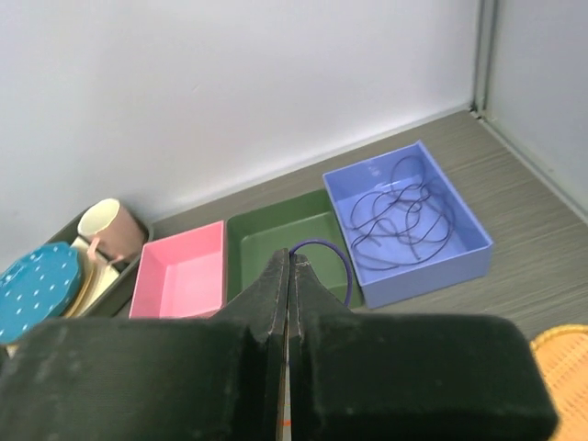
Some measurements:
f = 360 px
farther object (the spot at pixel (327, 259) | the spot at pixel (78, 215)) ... The spot at pixel (78, 215)
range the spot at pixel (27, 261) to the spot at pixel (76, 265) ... 13.7 centimeters
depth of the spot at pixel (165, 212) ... 80.4 centimeters
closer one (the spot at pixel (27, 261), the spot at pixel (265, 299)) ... The spot at pixel (265, 299)
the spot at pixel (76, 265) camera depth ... 63.6 centimeters
